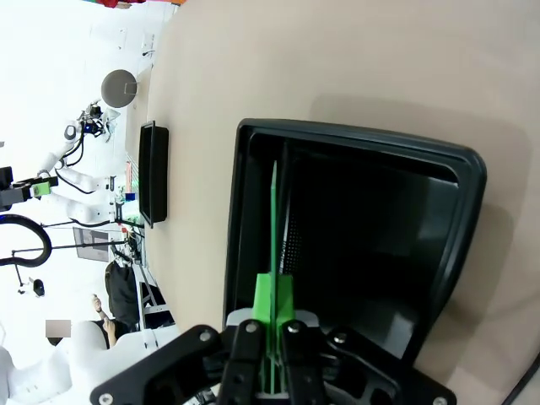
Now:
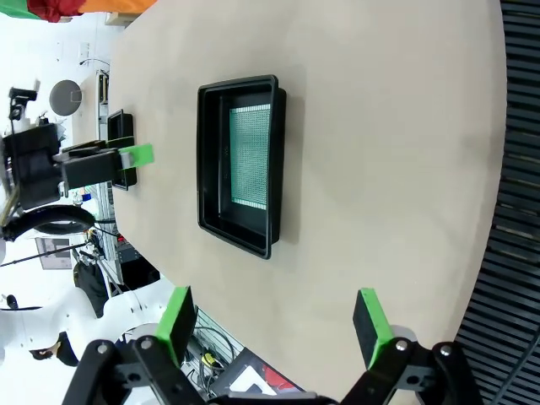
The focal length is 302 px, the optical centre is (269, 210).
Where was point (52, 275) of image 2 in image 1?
[87, 265]
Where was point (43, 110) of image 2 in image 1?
[96, 98]
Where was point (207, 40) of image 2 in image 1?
[280, 26]
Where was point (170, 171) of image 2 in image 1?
[202, 228]
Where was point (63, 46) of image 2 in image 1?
[126, 35]
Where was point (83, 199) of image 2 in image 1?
[127, 198]
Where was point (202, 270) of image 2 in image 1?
hidden
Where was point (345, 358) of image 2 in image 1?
out of view
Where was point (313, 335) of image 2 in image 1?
out of view
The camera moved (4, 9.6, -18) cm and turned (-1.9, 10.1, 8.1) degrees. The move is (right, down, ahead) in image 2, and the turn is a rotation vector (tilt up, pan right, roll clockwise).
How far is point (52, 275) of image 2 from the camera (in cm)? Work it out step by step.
In image 1: (87, 265)
Lens distortion: too large to triangulate
Depth by eye: about 243.0 cm
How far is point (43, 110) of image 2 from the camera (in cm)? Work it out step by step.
In image 1: (96, 98)
Lens distortion: too large to triangulate
Depth by eye: about 237.4 cm
